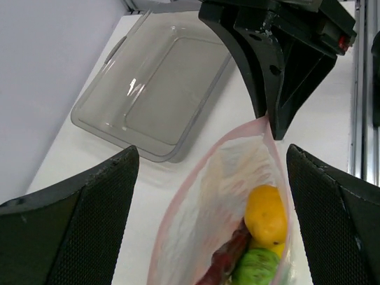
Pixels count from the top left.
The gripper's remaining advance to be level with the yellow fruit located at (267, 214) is 4.9 cm.
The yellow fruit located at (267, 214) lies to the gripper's right.
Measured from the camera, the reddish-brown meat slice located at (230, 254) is 31.1 cm away.
